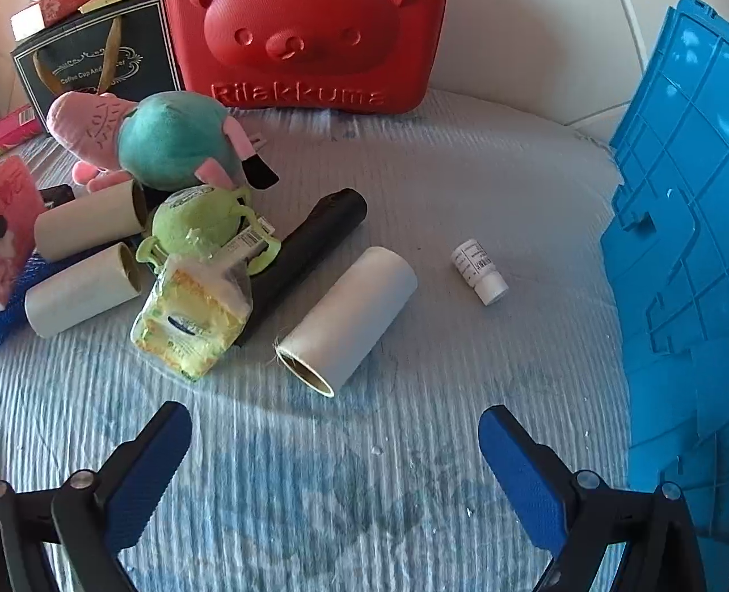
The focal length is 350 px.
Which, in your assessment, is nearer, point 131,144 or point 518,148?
point 131,144

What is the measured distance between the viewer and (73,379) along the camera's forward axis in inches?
7.87

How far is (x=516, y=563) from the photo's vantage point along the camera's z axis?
0.179m

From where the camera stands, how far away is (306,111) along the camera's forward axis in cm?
38.5

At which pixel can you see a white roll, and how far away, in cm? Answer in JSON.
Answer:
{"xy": [346, 313], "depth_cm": 21.1}

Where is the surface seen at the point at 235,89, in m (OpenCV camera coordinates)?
(-0.142, -0.240, 0.332)

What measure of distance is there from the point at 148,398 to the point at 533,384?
0.961 ft

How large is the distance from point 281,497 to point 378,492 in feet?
0.205

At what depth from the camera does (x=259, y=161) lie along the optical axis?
254 millimetres

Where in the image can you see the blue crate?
(700, 262)

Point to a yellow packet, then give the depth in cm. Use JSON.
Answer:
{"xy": [190, 313], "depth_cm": 18.3}

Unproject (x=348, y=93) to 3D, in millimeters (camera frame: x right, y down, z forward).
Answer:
(-13, -228, 345)

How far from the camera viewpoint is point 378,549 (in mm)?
181

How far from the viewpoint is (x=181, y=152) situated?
0.220 metres

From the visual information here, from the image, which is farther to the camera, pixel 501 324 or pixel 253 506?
pixel 501 324

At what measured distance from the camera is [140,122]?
0.204 m

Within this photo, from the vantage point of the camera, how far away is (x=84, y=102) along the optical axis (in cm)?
18.4

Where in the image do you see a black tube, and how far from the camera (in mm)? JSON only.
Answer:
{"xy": [309, 251], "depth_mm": 250}

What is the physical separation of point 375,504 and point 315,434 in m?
0.062

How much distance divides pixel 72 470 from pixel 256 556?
15.3 centimetres

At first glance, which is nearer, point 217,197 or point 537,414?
point 217,197

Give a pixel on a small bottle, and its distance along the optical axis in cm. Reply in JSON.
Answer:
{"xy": [479, 271], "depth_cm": 26.7}
